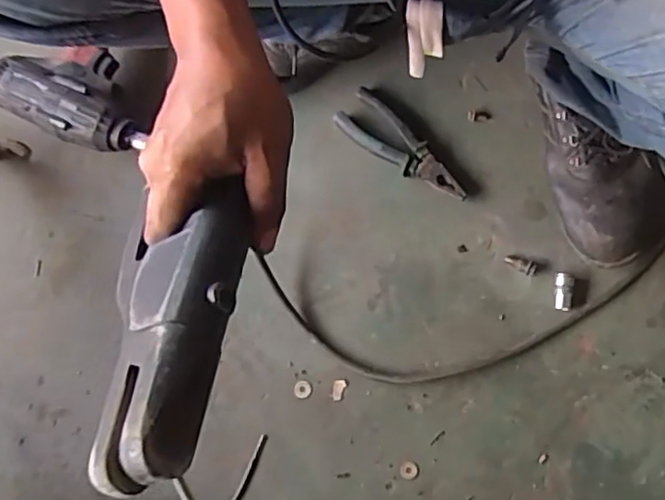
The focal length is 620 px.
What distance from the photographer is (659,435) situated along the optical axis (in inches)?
23.39

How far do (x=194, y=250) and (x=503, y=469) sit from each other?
438 mm

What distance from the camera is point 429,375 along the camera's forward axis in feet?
2.139

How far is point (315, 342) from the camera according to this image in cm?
67.9

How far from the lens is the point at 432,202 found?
69.4 centimetres

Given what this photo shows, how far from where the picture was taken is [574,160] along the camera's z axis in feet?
1.991

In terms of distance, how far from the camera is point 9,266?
2.512ft

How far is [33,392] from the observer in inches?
28.62

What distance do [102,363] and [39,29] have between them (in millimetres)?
384

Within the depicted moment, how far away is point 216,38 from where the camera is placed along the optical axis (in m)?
0.361

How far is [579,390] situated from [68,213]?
60.3 cm

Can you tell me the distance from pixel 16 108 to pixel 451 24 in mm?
491

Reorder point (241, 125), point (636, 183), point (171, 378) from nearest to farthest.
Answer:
point (171, 378) < point (241, 125) < point (636, 183)

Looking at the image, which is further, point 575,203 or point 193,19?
point 575,203

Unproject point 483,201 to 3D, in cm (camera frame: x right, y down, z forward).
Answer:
(17.4, -5.5, 68.3)

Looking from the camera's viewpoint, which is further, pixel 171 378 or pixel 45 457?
pixel 45 457

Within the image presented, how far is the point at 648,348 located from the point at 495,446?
0.197m

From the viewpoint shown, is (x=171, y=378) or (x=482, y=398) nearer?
(x=171, y=378)

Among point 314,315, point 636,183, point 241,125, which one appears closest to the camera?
point 241,125

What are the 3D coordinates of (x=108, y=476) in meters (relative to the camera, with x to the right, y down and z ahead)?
(-0.089, 0.094, 0.274)

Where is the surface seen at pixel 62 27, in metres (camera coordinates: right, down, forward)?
(-0.176, -0.150, 0.461)

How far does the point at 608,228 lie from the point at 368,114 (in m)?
0.298

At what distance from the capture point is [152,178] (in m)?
0.357
